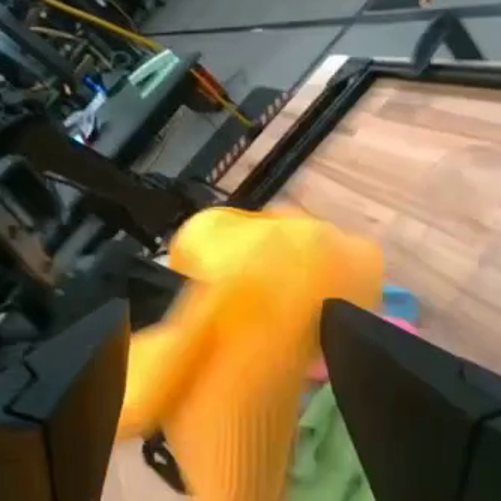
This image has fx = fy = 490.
Can you confirm whether the gripper is to the right of the green towel @ (329, 479)?
Answer: No.
Is advancing the gripper 30cm enough to take its fingertips past the green towel @ (329, 479)?
Answer: Yes.
